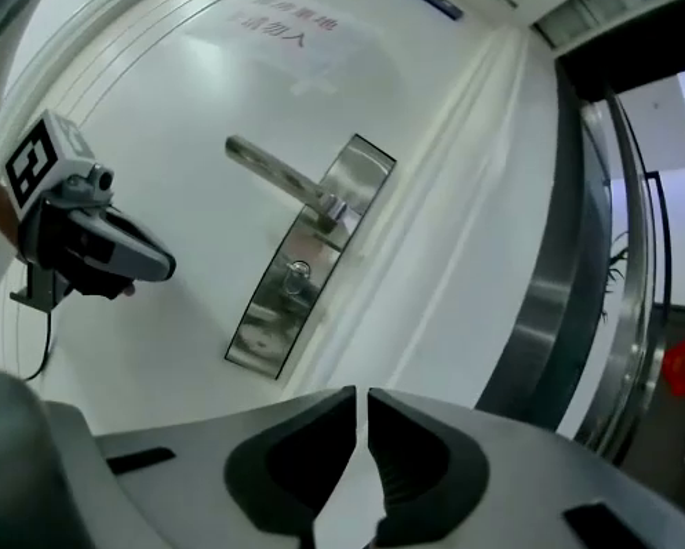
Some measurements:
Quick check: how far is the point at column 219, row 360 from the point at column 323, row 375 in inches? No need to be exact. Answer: 5 in
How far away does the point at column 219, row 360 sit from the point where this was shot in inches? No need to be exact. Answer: 9 in
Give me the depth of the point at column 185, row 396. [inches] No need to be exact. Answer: 8 in
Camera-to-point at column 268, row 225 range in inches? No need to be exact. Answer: 9 in
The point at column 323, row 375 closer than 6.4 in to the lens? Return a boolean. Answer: False
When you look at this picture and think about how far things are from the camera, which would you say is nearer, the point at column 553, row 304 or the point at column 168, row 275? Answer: The point at column 168, row 275
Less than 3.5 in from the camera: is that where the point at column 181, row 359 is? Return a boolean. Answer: False
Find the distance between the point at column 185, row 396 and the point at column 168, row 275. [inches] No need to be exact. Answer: 7 in
